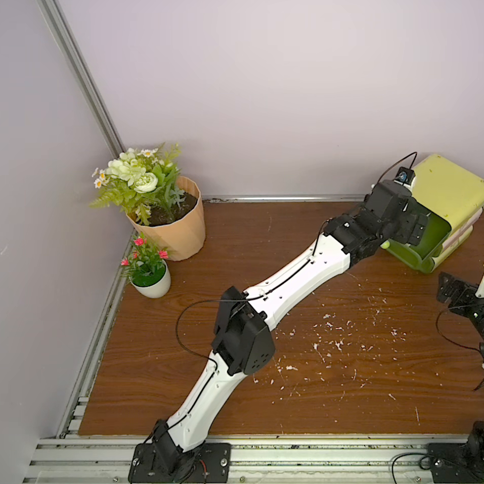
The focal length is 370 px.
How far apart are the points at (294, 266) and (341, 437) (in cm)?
45.5
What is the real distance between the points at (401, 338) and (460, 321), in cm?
21.1
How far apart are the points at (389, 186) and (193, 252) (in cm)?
65.2
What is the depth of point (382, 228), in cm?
64.8
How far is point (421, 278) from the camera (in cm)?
103.8
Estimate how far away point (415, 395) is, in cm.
83.5
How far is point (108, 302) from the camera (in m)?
1.056
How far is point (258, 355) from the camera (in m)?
0.563
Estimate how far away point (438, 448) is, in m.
0.758
